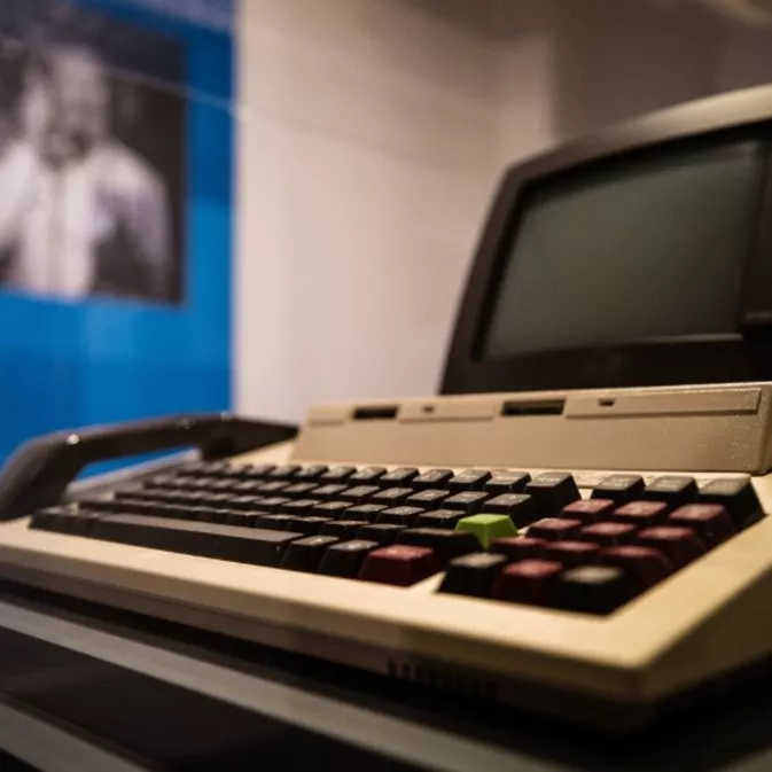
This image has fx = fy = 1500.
Of the monitor screen near 628,251 and the green keycap near 486,528, which has the smaller depth?
Answer: The green keycap
Which has the larger distance to the camera, the spot at pixel 23,348 or the black keycap near 196,538?
Answer: The spot at pixel 23,348
How much distance separates the camera from the dark red keycap near 399,566 in mm?
Answer: Approx. 482 millimetres
Please report how much more distance separates the camera from the spot at pixel 563,365 than from the spot at pixel 429,556. Use mm.
Answer: Approx. 249 millimetres
I'd like the distance from the camera to the spot at pixel 702,273. Use mm.
Answer: Approx. 700 millimetres
For the log: distance between the spot at pixel 563,365 and the black keycap near 196,538 in mm?
Answer: Approx. 242 millimetres
